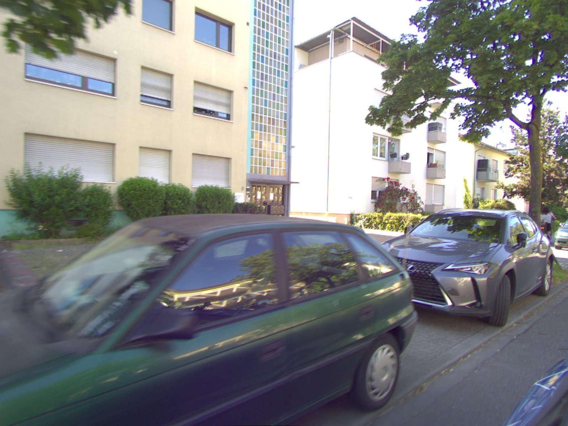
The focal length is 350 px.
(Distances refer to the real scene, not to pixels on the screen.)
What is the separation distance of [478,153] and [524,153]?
3.66 meters

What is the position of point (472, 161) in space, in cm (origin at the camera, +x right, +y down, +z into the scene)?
(1859, -490, 3603)

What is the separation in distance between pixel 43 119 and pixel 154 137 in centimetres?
347

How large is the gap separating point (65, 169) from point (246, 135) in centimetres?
731

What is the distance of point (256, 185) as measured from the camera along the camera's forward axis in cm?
1595

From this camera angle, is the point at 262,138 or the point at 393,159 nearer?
the point at 262,138

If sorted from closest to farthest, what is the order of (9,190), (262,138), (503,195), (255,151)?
(9,190) < (255,151) < (262,138) < (503,195)

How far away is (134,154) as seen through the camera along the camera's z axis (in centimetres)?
1196

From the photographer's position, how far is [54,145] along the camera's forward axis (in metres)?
10.5

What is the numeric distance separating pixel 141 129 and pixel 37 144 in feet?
10.6

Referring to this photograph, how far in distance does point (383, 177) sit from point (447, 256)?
2043 centimetres

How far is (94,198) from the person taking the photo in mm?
10443

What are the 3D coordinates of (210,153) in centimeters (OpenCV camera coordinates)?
(-298, -230, 1409)

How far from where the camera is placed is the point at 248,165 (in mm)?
15493

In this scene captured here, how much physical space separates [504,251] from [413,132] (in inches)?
896

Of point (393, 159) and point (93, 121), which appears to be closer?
point (93, 121)

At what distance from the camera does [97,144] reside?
446 inches

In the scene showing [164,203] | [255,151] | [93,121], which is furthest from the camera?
[255,151]

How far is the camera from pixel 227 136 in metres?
14.6

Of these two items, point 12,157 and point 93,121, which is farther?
point 93,121

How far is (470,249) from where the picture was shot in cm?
485

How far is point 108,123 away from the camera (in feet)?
37.2

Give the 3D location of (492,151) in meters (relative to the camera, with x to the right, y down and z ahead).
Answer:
(22.26, -6.31, 39.06)
